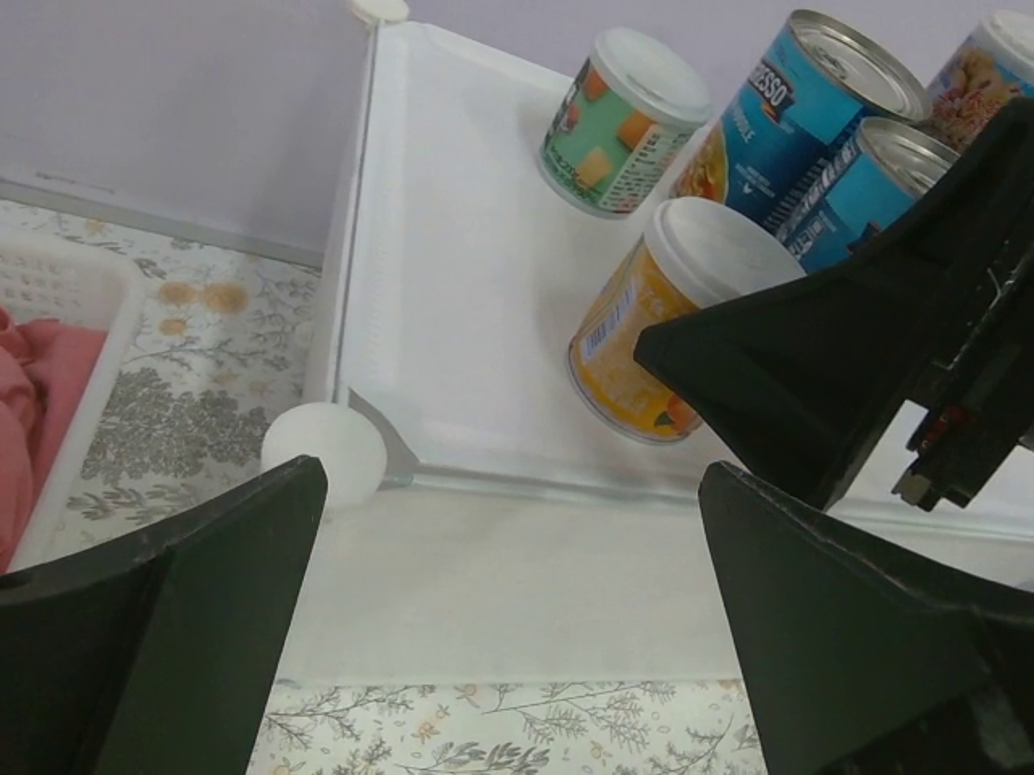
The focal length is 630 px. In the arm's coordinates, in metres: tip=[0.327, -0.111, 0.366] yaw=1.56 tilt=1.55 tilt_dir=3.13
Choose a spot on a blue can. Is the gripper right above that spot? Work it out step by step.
Blue can: at (889, 165)
Spot straight below the gripper: (309, 741)
Offset right in the picture ≈ 0.132 m
Offset up in the picture ≈ 0.134 m
Picture right, in the arm's axes = (cos(yaw), sin(yaw)) = (cos(1.56), sin(1.56)) = (0.011, 1.000)
Picture up, in the arm's axes = (-sin(yaw), cos(yaw)) = (-1.000, 0.011)
Move = offset right × picture right + offset up × picture up = 0.132 × (0.011, 1.000) + 0.134 × (-1.000, 0.011) = (-0.133, 0.133) m
New position = tip + move = (0.327, -0.111) + (-0.133, 0.133) = (0.194, 0.022) m
Distance to move = √((-0.133)² + 0.133²) = 0.188 m
Lined up (within 0.02 m)? 0.188 ≥ 0.02, so no
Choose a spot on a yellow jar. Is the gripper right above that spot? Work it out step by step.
Yellow jar: at (698, 257)
Spot straight below the gripper: (309, 741)
Offset right in the picture ≈ 0.058 m
Offset up in the picture ≈ 0.084 m
Picture right, in the arm's axes = (cos(yaw), sin(yaw)) = (cos(1.56), sin(1.56)) = (0.011, 1.000)
Picture up, in the arm's axes = (-sin(yaw), cos(yaw)) = (-1.000, 0.011)
Move = offset right × picture right + offset up × picture up = 0.058 × (0.011, 1.000) + 0.084 × (-1.000, 0.011) = (-0.083, 0.059) m
New position = tip + move = (0.327, -0.111) + (-0.083, 0.059) = (0.244, -0.052) m
Distance to move = √((-0.083)² + 0.059²) = 0.102 m
Lined up (within 0.02 m)? 0.102 ≥ 0.02, so no
